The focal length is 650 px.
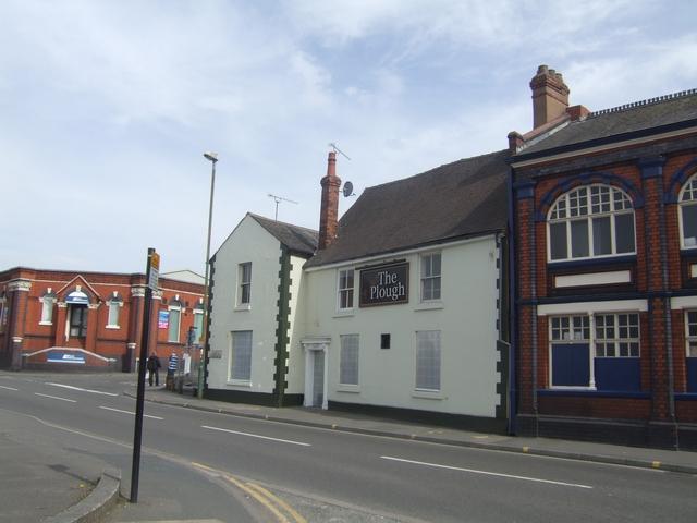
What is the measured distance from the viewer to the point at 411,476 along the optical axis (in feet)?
34.9

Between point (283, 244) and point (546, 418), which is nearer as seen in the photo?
point (546, 418)

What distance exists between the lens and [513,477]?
35.3 feet

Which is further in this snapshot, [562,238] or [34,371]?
[34,371]

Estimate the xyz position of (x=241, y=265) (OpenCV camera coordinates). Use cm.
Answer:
(-453, 16, 2750)

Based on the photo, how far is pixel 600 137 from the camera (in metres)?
16.7

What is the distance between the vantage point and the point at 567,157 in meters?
17.3

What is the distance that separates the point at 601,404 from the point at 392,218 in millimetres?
10895

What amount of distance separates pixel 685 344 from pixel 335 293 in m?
12.4

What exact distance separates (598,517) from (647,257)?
9257mm

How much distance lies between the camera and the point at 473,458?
43.8 ft

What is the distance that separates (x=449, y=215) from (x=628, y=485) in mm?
12196

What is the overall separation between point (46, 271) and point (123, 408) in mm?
27493

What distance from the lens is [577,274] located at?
1686 centimetres

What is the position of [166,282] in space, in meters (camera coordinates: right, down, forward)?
(-13.13, 1.53, 46.84)

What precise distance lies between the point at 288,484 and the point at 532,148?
41.2 ft

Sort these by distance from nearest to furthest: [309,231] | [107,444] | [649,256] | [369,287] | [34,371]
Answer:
[107,444], [649,256], [369,287], [309,231], [34,371]

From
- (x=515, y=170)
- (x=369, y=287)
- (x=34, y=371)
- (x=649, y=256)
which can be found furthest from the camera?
(x=34, y=371)

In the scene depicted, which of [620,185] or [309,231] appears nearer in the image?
[620,185]

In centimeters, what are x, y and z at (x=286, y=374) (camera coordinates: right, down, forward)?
(-234, 428, 2470)

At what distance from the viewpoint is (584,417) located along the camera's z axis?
1609 centimetres

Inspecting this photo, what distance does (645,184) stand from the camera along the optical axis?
15.9 metres

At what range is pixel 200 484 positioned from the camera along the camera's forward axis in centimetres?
937
